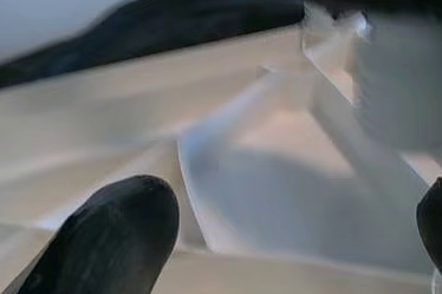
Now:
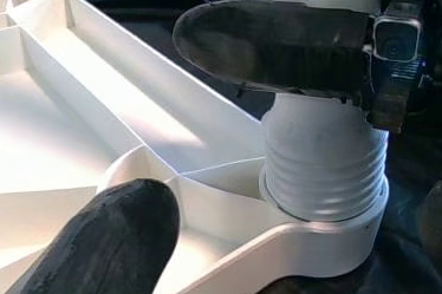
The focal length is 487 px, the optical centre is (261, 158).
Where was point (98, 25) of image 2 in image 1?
hidden
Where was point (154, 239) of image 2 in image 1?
on the gripper
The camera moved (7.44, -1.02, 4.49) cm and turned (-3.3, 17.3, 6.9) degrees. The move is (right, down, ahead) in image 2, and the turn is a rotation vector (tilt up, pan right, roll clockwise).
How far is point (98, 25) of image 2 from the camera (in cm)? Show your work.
Same point in image 1: hidden, so can't triangulate
Depth: about 32.6 cm
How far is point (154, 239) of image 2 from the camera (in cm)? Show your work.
Same point in image 1: it moves with the camera, so can't triangulate
Depth: about 8.8 cm
